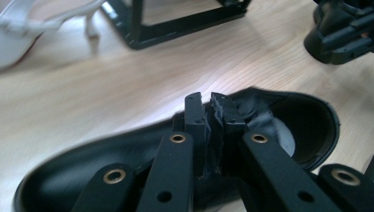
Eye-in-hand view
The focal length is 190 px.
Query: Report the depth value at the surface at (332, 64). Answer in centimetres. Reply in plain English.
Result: Close to 37.9 cm.
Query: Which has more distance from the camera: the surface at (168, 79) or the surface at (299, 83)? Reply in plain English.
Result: I think the surface at (299, 83).
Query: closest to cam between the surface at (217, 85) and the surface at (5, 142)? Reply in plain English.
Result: The surface at (5, 142) sits closer.
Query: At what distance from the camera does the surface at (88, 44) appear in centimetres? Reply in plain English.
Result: It's roughly 25.8 cm from the lens.
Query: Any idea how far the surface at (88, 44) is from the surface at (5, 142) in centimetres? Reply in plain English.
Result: Around 14.7 cm.
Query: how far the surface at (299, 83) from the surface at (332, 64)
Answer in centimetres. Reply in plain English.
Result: 9.9 cm
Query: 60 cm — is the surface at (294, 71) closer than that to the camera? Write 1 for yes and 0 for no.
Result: 1
